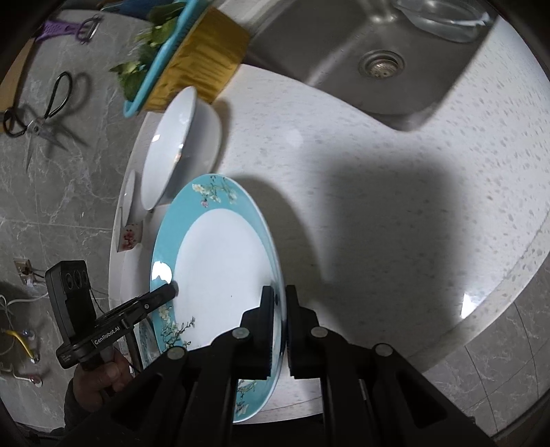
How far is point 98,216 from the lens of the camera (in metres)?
0.484

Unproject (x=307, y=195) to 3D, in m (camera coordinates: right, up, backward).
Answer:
(0.024, 0.029, -0.152)

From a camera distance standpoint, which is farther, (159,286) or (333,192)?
(159,286)

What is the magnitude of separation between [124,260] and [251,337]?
30.40 inches

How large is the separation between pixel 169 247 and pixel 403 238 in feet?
0.790

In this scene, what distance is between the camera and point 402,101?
0.969ft

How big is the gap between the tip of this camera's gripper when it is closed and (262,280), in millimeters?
24

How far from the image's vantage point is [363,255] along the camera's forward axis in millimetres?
123

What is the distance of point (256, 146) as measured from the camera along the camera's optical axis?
18.8 centimetres

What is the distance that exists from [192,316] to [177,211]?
119mm

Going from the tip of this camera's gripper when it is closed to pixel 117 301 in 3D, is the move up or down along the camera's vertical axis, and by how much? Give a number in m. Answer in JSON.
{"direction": "down", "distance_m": 0.281}

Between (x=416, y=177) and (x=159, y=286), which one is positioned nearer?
(x=416, y=177)

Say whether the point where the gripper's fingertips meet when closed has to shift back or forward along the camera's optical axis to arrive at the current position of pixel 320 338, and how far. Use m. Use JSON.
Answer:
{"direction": "back", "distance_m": 0.056}

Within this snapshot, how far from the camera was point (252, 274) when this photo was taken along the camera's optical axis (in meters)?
0.159

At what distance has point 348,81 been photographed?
36.8 centimetres

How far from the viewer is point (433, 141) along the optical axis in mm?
93

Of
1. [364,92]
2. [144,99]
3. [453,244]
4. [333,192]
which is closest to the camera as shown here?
[453,244]

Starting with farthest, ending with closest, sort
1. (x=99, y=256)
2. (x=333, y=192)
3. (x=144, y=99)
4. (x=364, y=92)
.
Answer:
(x=99, y=256), (x=364, y=92), (x=144, y=99), (x=333, y=192)

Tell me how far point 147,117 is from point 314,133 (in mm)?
442

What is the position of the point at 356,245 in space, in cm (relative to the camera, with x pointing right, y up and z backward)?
(5.2, -0.7, -12.6)

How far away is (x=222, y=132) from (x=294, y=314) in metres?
0.220

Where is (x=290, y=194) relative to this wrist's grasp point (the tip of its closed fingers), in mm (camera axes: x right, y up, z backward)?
(12, 68, -32)

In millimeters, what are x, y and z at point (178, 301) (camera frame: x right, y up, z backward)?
(-123, -85, -242)

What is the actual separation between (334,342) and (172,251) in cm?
22.4

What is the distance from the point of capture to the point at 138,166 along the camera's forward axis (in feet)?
1.478

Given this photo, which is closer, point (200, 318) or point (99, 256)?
point (200, 318)

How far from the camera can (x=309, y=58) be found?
37.6 cm
